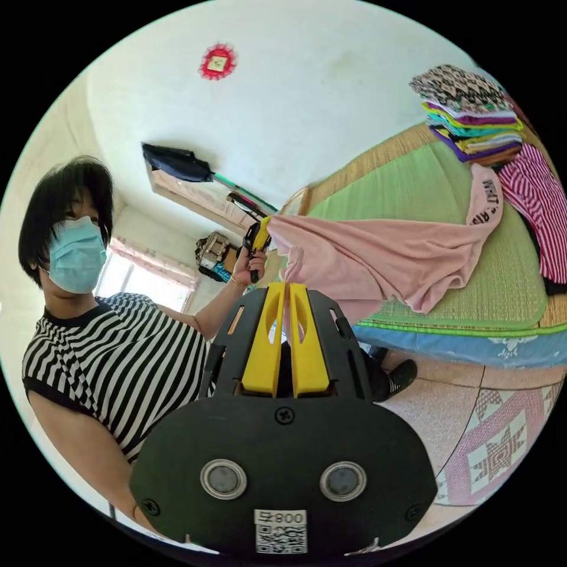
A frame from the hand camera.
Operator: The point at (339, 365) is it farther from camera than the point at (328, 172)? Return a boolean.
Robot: False
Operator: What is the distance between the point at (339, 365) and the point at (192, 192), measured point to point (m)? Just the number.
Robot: 2.71
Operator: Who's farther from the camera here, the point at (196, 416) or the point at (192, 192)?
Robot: point at (192, 192)
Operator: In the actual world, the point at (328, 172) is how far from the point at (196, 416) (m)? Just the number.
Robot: 1.51
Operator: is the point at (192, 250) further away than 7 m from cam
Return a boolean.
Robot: False
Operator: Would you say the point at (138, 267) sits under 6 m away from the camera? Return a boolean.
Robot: True
